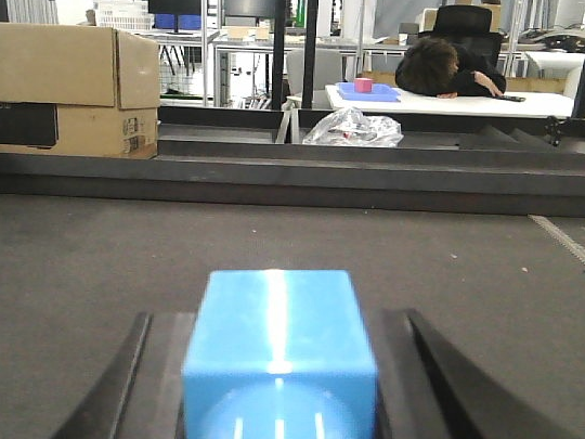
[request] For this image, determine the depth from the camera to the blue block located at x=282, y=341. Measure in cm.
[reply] 8.5cm
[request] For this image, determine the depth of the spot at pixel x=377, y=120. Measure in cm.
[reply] 164.8cm
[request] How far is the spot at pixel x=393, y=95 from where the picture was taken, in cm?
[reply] 213.7cm
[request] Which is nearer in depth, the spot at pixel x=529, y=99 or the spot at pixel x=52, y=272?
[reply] the spot at pixel x=52, y=272
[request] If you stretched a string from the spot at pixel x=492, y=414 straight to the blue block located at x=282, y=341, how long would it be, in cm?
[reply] 3.2cm
